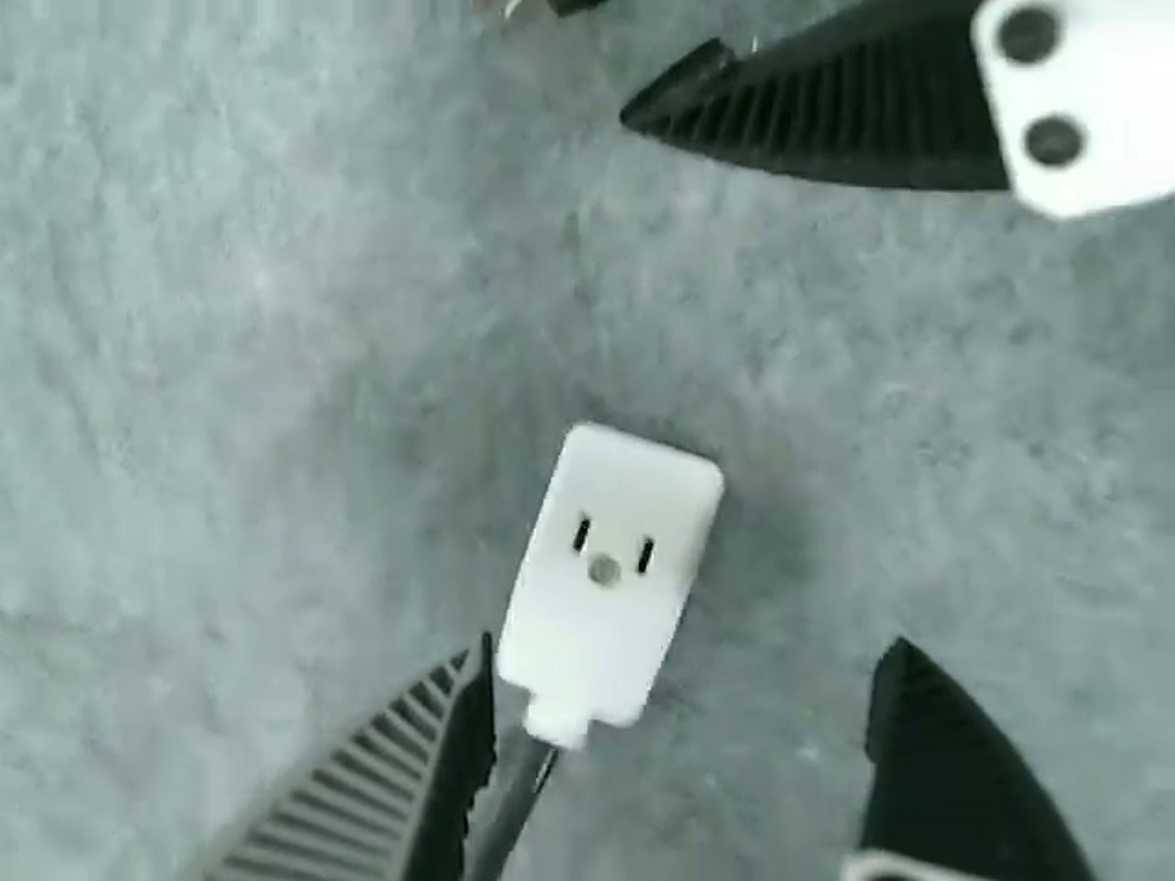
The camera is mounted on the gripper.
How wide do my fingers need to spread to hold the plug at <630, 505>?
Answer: Something like 3.0 centimeters.
